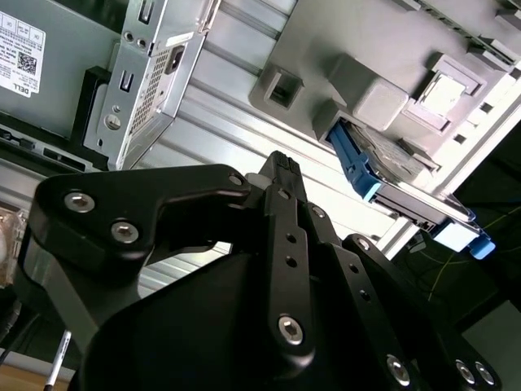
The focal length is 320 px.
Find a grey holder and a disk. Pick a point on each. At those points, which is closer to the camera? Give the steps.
Grey holder: pixel (366, 90), depth ~ 20.2 cm
Disk: pixel (399, 174), depth ~ 23.8 cm
Comparison: 20.2 < 23.8
Closer to the camera: grey holder
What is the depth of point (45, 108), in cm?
19.9
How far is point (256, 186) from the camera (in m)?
0.13
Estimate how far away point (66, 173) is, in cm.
21.1
